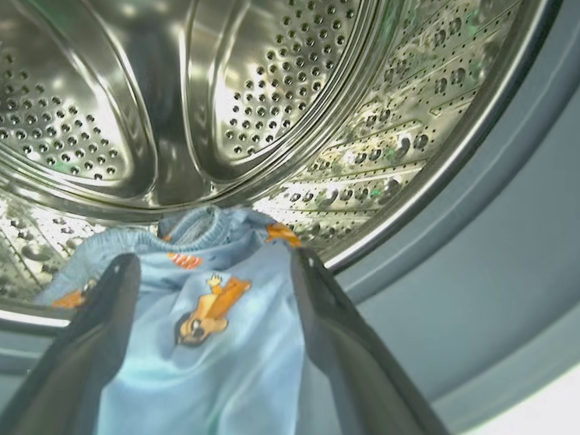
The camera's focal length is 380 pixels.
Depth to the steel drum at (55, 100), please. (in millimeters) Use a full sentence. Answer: The camera's distance to the steel drum at (55, 100) comes out to 378mm.
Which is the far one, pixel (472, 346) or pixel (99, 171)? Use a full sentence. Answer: Of pixel (472, 346) and pixel (99, 171), the more distant from the viewpoint is pixel (99, 171).
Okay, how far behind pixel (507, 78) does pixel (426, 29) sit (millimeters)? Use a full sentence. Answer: Taking pixel (507, 78) as the reference, pixel (426, 29) is farther away by 196mm.
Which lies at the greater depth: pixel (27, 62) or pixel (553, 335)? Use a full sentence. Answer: Between pixel (27, 62) and pixel (553, 335), the one lying at greater depth is pixel (27, 62).
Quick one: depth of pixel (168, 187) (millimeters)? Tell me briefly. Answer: The range from the camera to pixel (168, 187) is 461mm.
